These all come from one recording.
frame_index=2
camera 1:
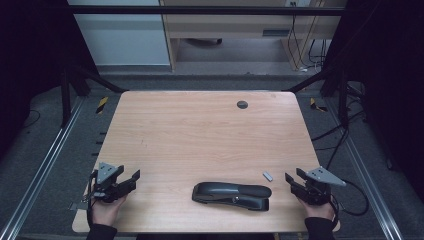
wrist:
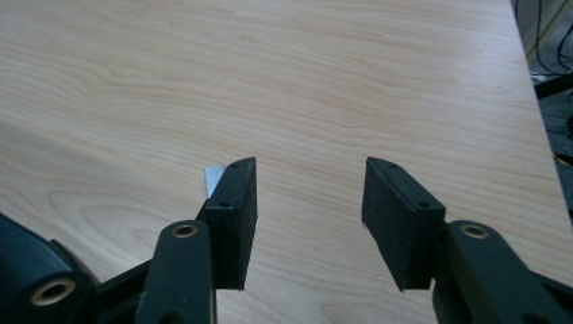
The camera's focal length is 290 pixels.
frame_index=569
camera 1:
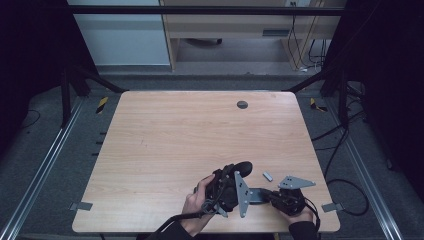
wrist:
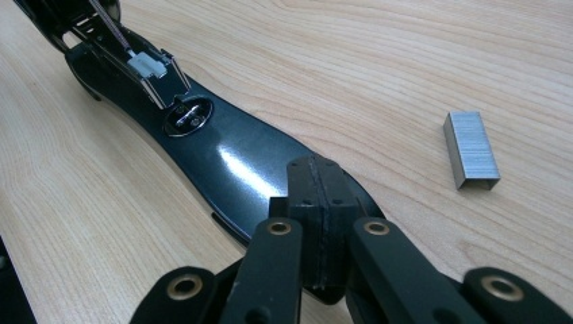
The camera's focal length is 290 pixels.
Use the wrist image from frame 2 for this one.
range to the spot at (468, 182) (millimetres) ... 186
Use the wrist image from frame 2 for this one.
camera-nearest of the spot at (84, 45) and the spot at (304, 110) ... spot at (304, 110)
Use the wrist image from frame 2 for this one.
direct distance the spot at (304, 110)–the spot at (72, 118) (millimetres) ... 182
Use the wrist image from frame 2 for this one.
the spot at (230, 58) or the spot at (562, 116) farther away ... spot at (562, 116)
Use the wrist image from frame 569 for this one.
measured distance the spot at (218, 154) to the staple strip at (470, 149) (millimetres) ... 108
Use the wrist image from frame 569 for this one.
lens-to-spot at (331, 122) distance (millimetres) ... 153
